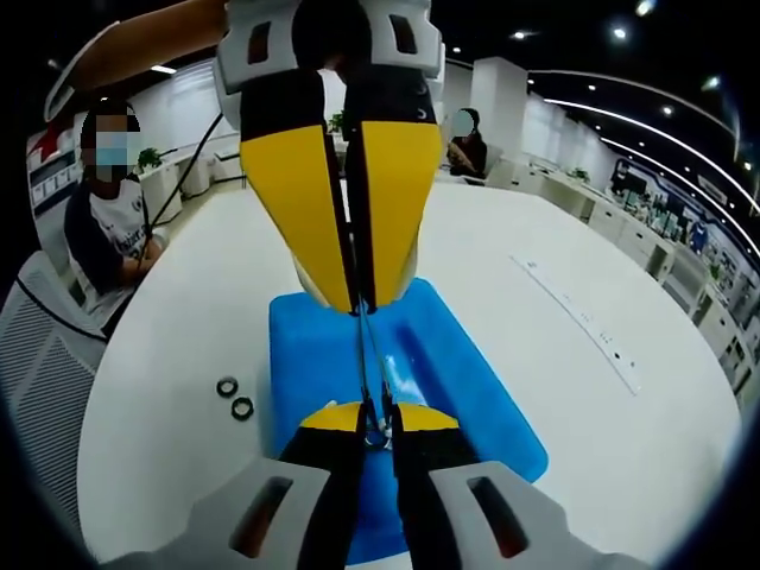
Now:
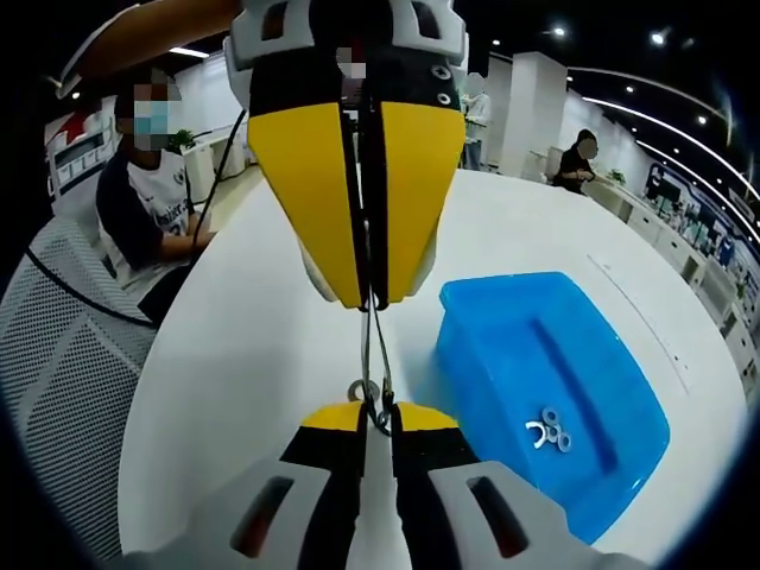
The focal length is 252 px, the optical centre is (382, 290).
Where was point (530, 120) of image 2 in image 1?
[490, 125]
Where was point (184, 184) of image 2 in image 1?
[142, 211]
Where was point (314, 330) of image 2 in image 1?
[204, 341]
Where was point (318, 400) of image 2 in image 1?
[196, 394]
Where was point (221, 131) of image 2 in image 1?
[187, 149]
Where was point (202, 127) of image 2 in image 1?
[169, 145]
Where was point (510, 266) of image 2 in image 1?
hidden
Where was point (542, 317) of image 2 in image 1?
[407, 325]
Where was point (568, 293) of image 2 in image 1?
[424, 300]
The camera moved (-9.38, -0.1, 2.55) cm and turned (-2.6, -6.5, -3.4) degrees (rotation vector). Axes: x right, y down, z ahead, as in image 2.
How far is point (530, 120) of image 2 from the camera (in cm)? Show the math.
Match in image 1: (490, 125)
Lens distortion: too large to triangulate
Depth by eye ≈ 274.5 cm
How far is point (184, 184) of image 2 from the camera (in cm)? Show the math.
Match in image 1: (142, 211)
Lens distortion: too large to triangulate
Depth by eye ≈ 56.3 cm
